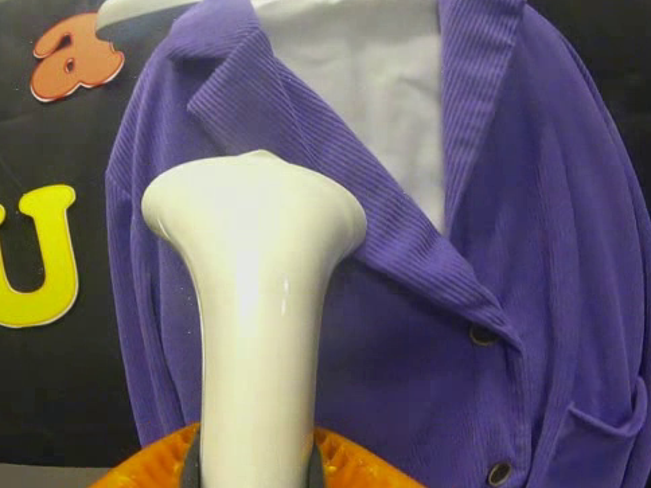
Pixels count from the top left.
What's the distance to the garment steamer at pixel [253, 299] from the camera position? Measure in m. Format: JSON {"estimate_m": 0.124}
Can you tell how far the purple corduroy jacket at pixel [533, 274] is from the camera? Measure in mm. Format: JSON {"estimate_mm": 257}
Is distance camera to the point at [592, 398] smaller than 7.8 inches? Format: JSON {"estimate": false}
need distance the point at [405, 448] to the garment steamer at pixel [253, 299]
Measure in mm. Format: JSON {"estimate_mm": 191}
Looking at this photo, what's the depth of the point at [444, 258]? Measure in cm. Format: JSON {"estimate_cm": 21.7}
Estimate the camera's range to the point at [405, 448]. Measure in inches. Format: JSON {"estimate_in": 9.7}
